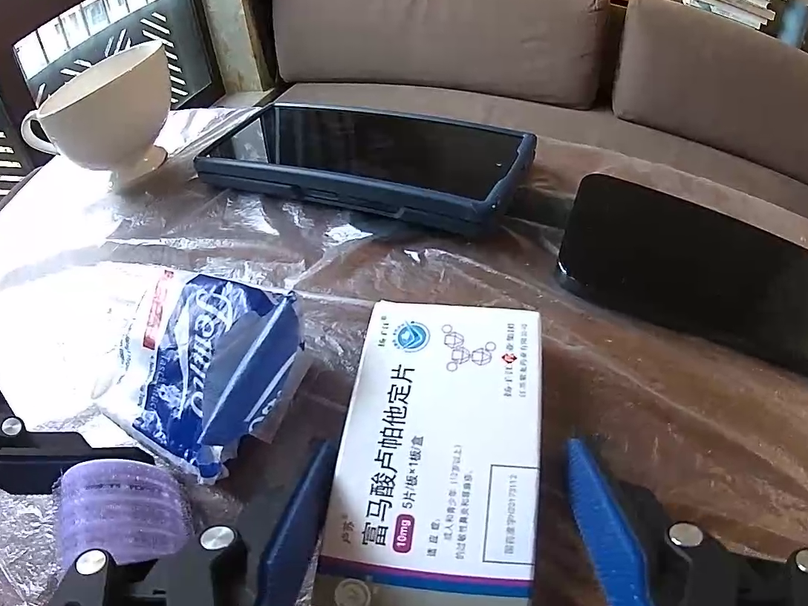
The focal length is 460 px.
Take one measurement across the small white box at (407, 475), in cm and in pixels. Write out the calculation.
Actual size ~ 4.9 cm
Edges: (336, 469), (537, 486)
Size in pixels = sqrt((537 - 336)**2 + (486 - 469)**2) = 202 px
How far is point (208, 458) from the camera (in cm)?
9.9
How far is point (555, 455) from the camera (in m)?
0.12
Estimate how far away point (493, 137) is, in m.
0.19
